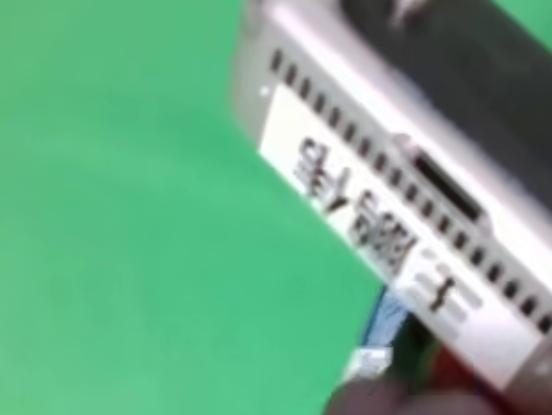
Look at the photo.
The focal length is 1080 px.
Is there a grey ribbed box in view?
yes
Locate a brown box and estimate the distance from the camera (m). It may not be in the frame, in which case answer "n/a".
n/a
I want to know how far point (22, 173) is from the camera. Report lengths in m. Digits only.
0.441
